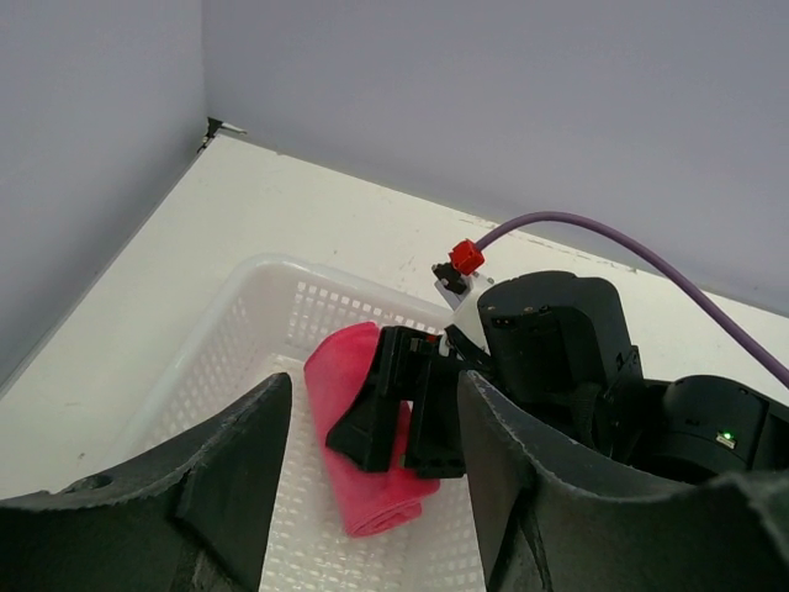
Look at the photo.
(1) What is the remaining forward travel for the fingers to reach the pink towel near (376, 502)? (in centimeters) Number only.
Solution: 3.6
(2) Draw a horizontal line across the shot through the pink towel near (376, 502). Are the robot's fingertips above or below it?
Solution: above
